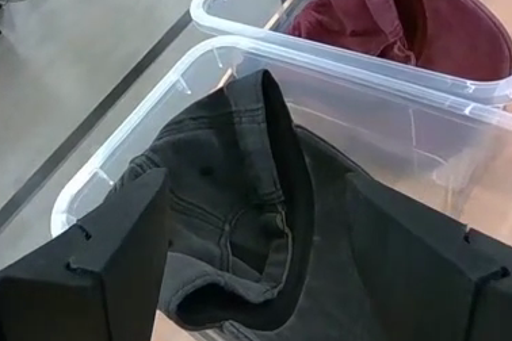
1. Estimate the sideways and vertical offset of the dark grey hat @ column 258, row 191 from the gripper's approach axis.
Shift 0.6 in to the right and 4.2 in down.
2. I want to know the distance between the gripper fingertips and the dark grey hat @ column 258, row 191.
8.3 in in a straight line.
